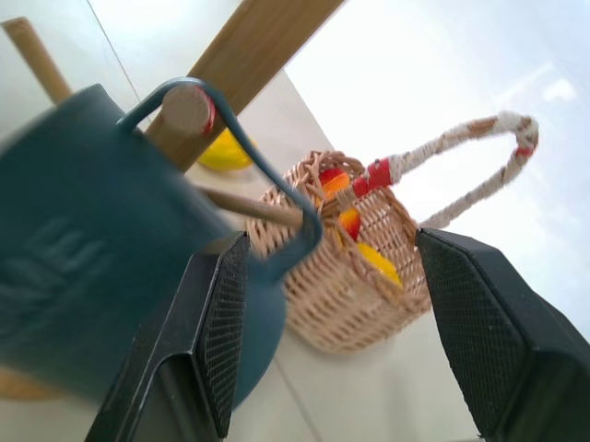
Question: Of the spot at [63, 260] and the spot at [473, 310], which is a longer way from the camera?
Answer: spot at [63, 260]

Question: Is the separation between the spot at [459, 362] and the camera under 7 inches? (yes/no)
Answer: yes

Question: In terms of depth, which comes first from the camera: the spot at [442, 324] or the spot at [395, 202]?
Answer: spot at [442, 324]

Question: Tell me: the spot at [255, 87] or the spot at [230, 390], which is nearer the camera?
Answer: spot at [230, 390]

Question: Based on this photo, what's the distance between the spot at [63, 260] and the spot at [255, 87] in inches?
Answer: 3.2

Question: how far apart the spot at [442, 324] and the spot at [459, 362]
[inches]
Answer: 0.5

